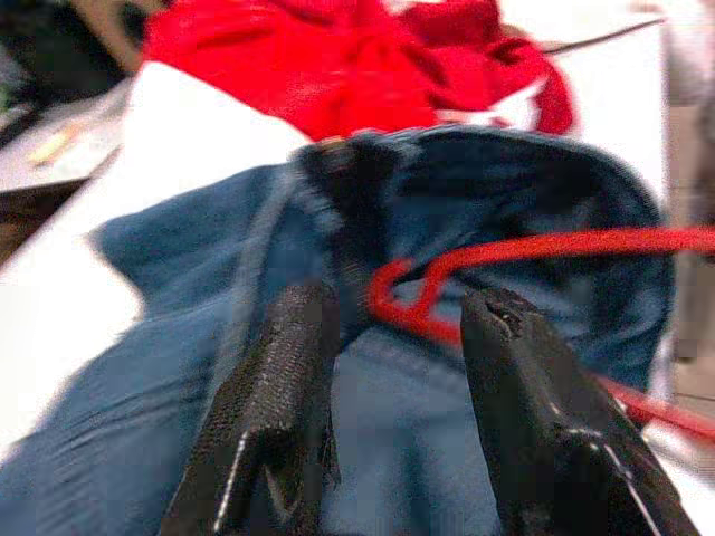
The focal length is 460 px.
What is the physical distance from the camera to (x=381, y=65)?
303 mm

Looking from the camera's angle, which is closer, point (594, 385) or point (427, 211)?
point (594, 385)

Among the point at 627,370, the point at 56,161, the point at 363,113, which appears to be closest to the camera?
the point at 627,370

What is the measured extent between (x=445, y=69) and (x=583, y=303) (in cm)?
18.9

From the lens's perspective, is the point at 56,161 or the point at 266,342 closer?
the point at 266,342

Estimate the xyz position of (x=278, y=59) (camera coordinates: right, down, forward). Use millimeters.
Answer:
(-60, -157, 330)

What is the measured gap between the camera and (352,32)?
1.086 feet

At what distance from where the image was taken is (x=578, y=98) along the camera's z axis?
0.343 m

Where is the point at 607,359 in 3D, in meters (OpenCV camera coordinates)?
(0.097, 0.033, 0.177)

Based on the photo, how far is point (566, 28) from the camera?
0.374 meters

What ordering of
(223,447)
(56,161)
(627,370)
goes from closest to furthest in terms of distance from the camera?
(223,447), (627,370), (56,161)

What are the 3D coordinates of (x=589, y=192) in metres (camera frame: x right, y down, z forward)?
(0.089, -0.032, 0.175)

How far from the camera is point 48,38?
933 mm

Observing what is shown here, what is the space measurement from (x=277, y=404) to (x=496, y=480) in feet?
0.133

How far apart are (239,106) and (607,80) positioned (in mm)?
276

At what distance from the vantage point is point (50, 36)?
923 mm

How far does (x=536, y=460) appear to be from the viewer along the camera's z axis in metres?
0.062

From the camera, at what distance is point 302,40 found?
0.337 metres

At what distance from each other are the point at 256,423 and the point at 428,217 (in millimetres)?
149

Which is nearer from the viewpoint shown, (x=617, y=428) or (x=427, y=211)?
(x=617, y=428)

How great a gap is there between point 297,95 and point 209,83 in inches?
3.20

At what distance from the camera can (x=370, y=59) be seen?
308 mm

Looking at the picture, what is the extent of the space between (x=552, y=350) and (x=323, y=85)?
0.887 feet
